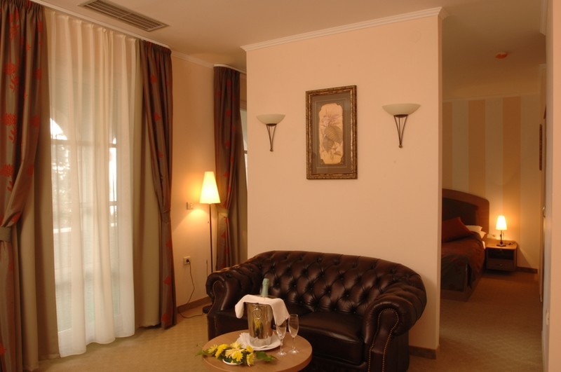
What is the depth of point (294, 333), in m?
2.167
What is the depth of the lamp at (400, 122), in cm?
312.3
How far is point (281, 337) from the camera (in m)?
2.136
